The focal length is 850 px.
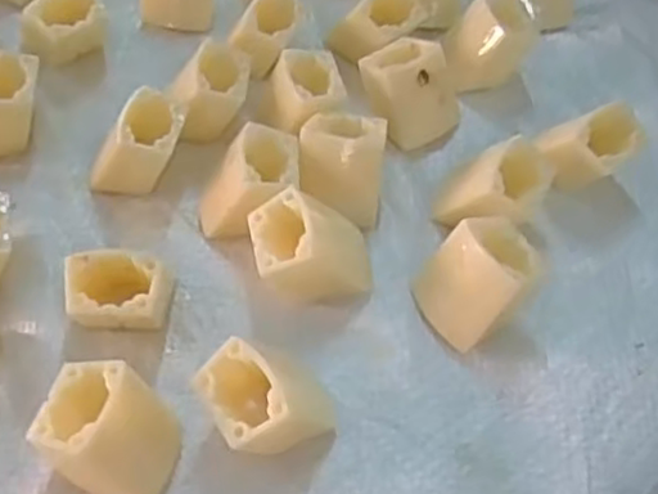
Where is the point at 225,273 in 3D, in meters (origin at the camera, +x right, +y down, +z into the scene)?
(-0.043, 0.011, 0.350)

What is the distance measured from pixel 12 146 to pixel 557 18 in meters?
0.287

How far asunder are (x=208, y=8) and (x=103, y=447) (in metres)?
0.263

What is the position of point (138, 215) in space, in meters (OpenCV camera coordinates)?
(-0.084, -0.014, 0.370)

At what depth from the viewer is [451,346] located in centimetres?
33.3

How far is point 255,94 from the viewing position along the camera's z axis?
40.5 centimetres

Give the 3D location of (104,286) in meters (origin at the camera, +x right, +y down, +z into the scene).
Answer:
(-0.082, 0.014, 0.308)

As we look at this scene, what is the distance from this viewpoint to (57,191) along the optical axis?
1.228 ft

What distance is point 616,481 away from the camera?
11.99 inches

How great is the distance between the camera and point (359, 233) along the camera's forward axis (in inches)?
13.88

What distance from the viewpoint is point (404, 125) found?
0.394m

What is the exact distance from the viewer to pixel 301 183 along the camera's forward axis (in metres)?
0.352

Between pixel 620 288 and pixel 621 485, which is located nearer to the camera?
pixel 621 485

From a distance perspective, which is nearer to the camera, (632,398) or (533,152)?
(632,398)

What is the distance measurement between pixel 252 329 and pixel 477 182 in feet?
0.366

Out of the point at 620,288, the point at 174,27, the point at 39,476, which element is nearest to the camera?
the point at 39,476

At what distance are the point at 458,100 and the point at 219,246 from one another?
14.2 cm

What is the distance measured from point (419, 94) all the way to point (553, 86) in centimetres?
8.4

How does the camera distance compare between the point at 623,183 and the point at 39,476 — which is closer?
the point at 39,476

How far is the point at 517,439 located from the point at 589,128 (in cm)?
14.0

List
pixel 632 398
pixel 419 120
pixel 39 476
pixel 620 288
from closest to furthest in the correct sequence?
1. pixel 39 476
2. pixel 632 398
3. pixel 620 288
4. pixel 419 120

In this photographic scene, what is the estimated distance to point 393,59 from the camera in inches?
15.43

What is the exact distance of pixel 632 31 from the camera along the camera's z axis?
45.3 centimetres
